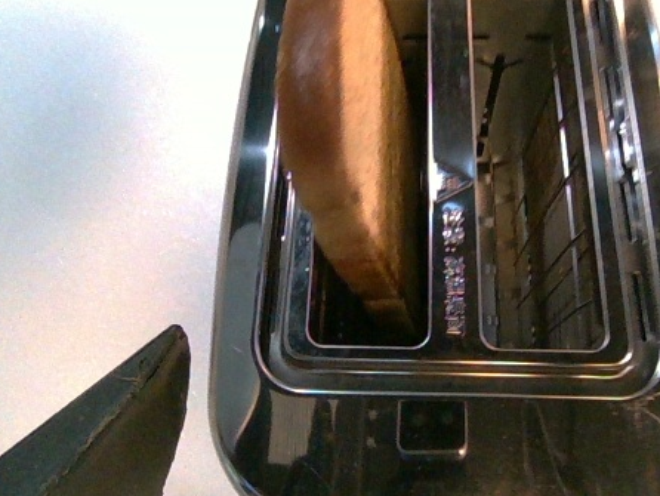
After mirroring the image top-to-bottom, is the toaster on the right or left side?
right
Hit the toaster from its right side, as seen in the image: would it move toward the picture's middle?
yes
